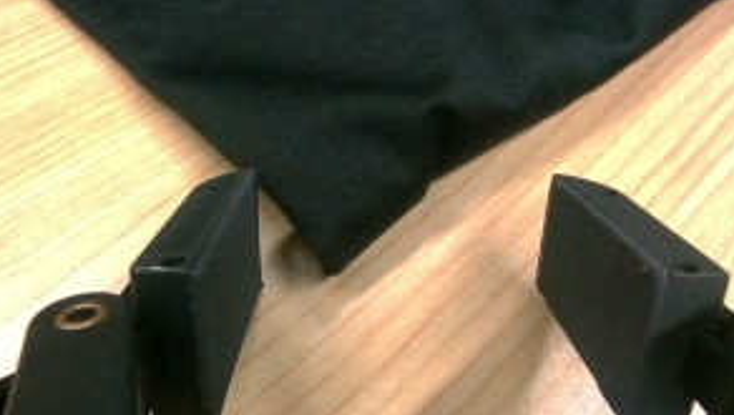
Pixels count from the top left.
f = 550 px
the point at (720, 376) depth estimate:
0.066 m
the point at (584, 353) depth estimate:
0.085 m
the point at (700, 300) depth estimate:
0.068 m
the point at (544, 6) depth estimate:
0.138 m
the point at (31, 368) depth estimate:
0.055 m
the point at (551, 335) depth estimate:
0.108 m
